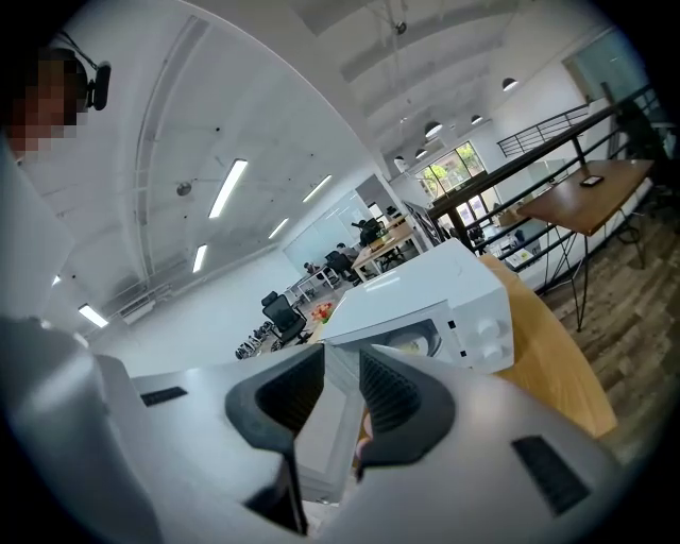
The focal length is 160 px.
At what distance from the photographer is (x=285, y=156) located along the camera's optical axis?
318.8 centimetres

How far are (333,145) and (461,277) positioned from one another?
16.179ft

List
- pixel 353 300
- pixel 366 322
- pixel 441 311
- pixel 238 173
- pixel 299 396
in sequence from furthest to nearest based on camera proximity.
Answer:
1. pixel 238 173
2. pixel 353 300
3. pixel 366 322
4. pixel 441 311
5. pixel 299 396

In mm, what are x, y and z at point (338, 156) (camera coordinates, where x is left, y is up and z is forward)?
(70, 3533, 4439)

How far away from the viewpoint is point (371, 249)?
2416mm

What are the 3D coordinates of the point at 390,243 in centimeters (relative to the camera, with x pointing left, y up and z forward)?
(-67.2, 33.6, 209.0)

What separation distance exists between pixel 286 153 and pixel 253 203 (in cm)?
169.9

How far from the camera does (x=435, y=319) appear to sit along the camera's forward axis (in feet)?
0.936

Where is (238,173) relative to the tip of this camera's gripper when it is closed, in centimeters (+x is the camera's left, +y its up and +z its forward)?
(143.1, 139.3, 172.7)

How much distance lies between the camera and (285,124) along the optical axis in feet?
7.570

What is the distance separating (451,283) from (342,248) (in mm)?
3194

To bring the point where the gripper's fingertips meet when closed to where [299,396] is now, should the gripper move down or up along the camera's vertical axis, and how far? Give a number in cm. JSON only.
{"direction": "down", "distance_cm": 2.0}

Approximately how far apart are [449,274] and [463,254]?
76 millimetres

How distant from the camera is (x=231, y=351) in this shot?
3.770m

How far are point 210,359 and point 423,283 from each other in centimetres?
531.7

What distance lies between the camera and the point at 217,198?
6.391ft

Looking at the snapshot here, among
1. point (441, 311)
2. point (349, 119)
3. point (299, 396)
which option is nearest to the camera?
point (299, 396)

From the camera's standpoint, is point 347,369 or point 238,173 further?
point 238,173

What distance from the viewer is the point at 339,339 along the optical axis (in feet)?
1.318

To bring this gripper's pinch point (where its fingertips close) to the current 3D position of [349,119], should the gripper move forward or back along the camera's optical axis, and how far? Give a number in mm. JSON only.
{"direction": "forward", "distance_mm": 1164}

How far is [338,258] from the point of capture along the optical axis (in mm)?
3097

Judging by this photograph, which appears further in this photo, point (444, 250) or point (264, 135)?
point (264, 135)

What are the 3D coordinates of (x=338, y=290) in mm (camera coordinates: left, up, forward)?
(64, -627, 4542)

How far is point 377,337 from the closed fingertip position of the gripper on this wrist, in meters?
0.531

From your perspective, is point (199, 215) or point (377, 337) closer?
point (377, 337)

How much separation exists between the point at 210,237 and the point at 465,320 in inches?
212.43

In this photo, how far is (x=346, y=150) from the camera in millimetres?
4273
